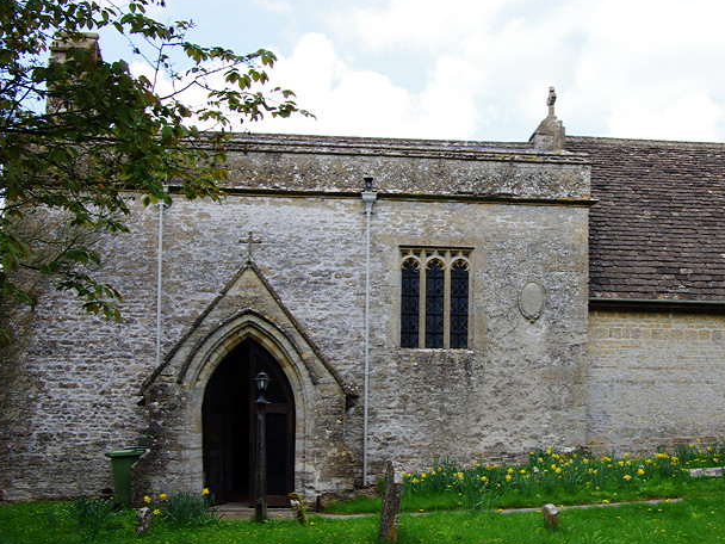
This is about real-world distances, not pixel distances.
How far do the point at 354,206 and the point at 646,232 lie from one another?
6.52 m

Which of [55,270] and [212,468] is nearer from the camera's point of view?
[55,270]

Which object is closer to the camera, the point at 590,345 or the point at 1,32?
the point at 1,32

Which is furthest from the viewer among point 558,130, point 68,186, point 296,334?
point 558,130

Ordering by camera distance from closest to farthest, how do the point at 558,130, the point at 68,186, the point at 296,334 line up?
the point at 68,186
the point at 296,334
the point at 558,130

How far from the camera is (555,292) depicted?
1585cm

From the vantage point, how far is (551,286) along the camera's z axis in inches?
624

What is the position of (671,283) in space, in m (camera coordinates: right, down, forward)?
(6.14, 0.22, 16.62)

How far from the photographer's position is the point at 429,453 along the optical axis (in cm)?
1518

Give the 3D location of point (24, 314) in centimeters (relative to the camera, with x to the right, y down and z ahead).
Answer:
(-603, 75, 1518)

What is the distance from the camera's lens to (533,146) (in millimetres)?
19187

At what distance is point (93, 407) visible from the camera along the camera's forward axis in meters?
15.0

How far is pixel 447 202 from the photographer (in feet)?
52.1

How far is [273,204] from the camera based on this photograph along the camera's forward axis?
15562 millimetres

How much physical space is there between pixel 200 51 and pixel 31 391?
8556 mm

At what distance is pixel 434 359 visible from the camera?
50.6 feet

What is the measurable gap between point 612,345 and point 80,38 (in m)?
11.4

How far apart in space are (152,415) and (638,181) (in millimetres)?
12141

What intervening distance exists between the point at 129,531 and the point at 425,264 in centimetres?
715

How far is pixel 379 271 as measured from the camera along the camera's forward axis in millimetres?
15575

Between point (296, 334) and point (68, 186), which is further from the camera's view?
point (296, 334)

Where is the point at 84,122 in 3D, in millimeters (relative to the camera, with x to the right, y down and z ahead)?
(-2668, -1435, 8144)

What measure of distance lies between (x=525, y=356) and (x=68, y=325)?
8339 mm
